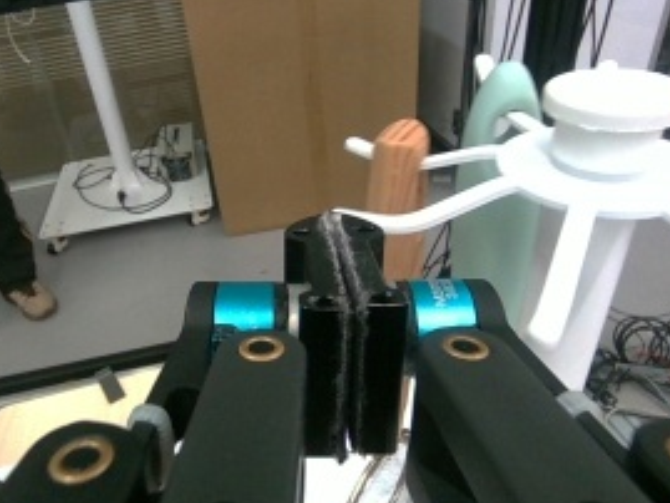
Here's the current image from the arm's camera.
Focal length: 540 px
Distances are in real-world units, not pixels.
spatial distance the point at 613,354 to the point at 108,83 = 1.832 m
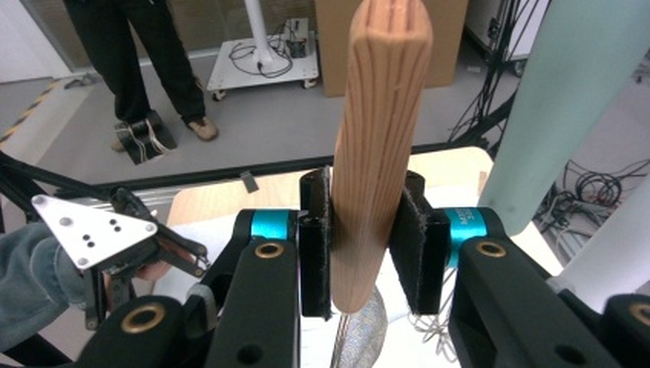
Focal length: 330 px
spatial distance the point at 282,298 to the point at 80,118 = 2.500 m
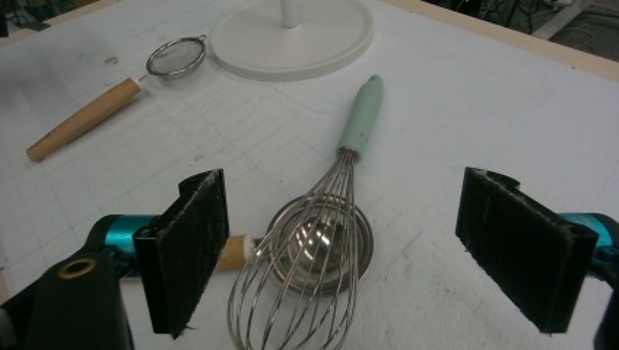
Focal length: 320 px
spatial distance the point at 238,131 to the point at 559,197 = 0.267 m
